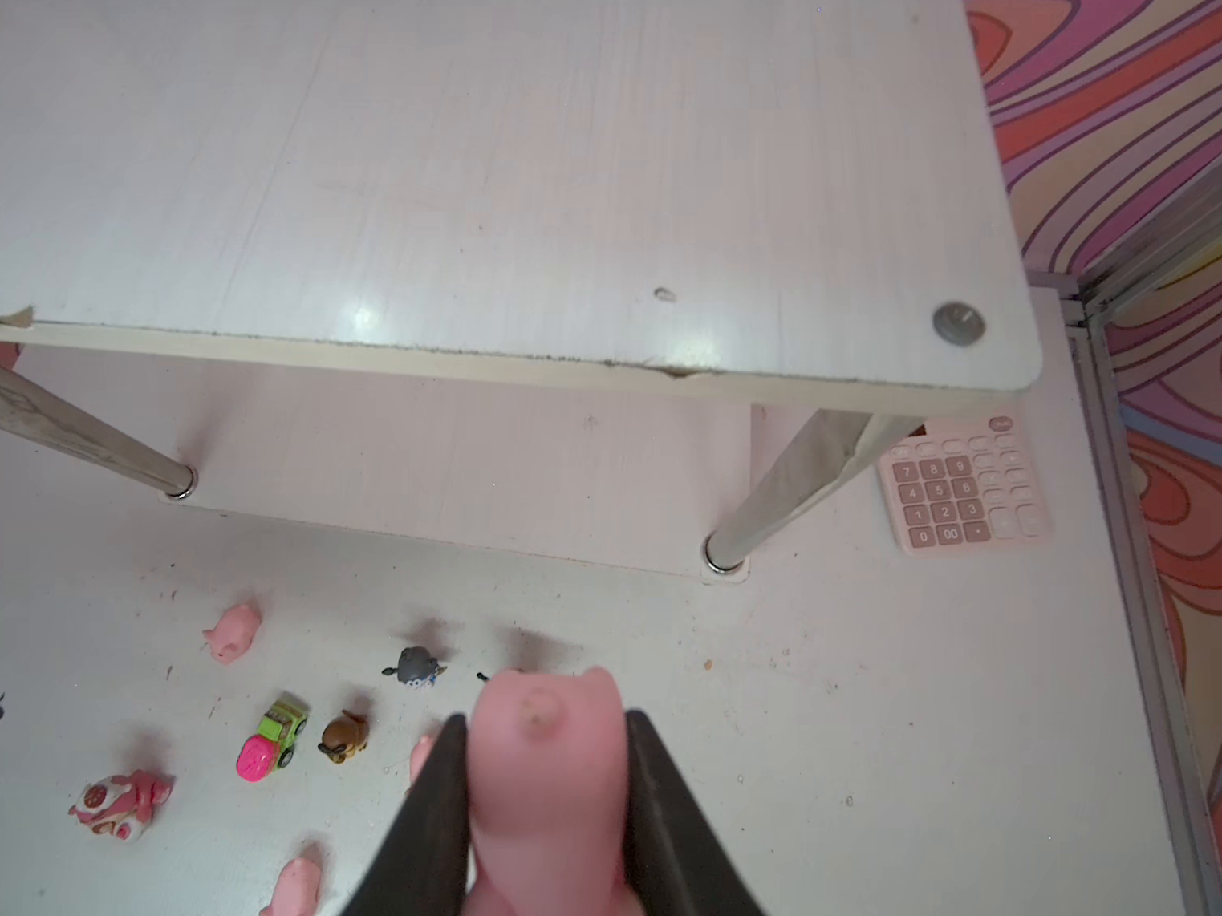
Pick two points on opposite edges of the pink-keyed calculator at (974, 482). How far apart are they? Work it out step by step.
Physical size ≈ 12.5 cm
Edge pixels: (885, 496), (1035, 474)
Apparent size = sqrt((1035 - 885)^2 + (496 - 474)^2) = 152 px
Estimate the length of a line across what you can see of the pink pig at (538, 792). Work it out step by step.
Physical size ≈ 2.3 cm
Edge pixels: (468, 792), (627, 792)
Apparent size = 627 - 468 = 159 px
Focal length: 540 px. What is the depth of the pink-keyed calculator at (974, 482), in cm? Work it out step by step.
Depth = focal length * physical size / apparent size = 540 * 12.5 / 152 = 44.4 cm
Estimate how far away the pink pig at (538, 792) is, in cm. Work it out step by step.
Depth = focal length * physical size / apparent size = 540 * 2.3 / 159 = 7.8 cm
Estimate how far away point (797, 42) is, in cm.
19.5
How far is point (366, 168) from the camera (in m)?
0.194
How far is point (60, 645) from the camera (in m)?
0.501
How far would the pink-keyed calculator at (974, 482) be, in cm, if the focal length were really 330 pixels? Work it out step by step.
Depth = focal length * physical size / apparent size = 330 * 12.5 / 152 = 27.1 cm
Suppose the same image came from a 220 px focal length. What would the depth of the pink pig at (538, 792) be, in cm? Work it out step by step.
Depth = focal length * physical size / apparent size = 220 * 2.3 / 159 = 3.2 cm
